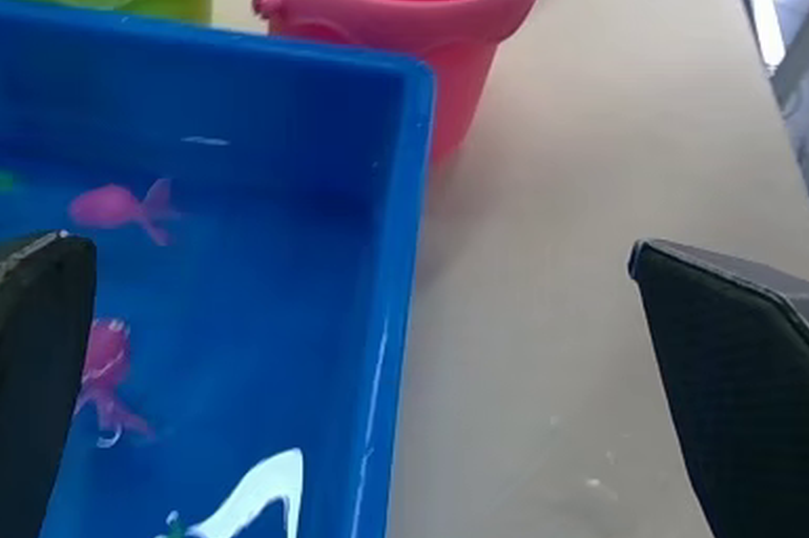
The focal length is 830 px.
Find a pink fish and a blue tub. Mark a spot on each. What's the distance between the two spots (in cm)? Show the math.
Pink fish: at (108, 207), depth ≈ 30.0 cm
Blue tub: at (267, 307), depth ≈ 27.9 cm
Difference across the image ≈ 6.9 cm
Depth difference = 30.0 - 27.9 = 2.1 cm
Distance = √(difference across the image² + depth difference²) = √(6.9² + 2.1²) = 7.2 cm
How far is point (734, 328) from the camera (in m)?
0.08
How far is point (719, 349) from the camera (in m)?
0.08
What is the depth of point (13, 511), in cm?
7.0
